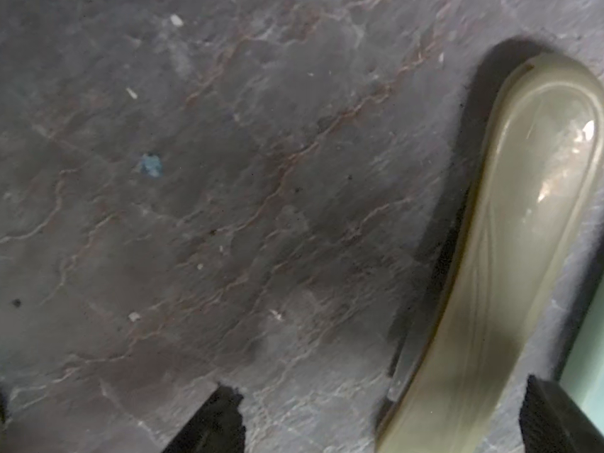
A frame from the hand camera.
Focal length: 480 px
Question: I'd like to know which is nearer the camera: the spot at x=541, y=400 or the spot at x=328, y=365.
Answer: The spot at x=541, y=400

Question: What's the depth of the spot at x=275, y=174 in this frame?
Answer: 9.8 centimetres

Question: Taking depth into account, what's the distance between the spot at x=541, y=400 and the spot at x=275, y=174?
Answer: 6.4 centimetres

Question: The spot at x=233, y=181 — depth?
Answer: 10.0 centimetres

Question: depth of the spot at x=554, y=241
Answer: 8.7 centimetres

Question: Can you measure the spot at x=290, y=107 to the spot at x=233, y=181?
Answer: 1.9 centimetres

